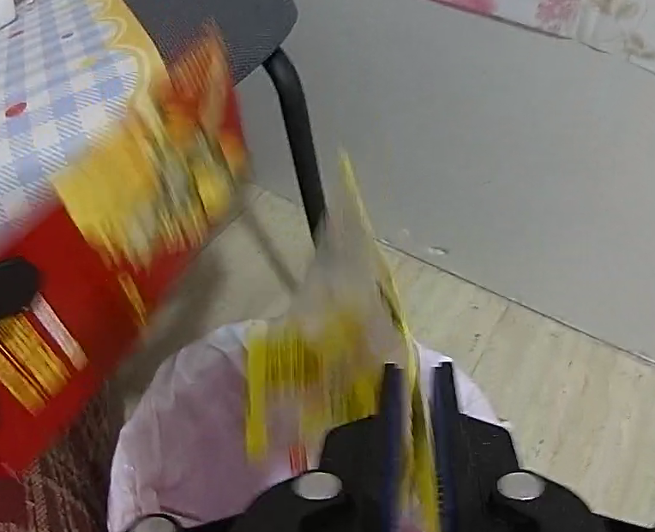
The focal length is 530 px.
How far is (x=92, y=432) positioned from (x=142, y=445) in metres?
0.123

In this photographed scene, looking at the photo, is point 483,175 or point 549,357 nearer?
point 483,175

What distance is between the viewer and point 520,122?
0.549 metres

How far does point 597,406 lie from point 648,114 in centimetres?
39.5

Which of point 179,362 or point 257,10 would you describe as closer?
point 257,10

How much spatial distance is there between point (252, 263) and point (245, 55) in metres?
0.515

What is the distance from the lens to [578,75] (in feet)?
1.547

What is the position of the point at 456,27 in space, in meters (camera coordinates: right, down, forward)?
(0.133, -0.258, 0.518)

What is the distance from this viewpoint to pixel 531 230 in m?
0.640

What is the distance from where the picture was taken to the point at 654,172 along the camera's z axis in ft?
1.587

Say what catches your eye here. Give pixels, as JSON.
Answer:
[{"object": "bin", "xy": [477, 397]}]

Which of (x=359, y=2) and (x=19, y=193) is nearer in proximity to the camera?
(x=19, y=193)

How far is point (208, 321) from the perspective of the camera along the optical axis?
2.464 ft

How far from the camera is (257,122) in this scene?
0.821m

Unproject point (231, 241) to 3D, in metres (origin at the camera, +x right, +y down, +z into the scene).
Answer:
(-0.155, -0.039, 0.846)

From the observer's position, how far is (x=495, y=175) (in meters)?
0.617

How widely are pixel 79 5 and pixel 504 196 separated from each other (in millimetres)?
528

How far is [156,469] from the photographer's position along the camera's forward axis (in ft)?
1.101
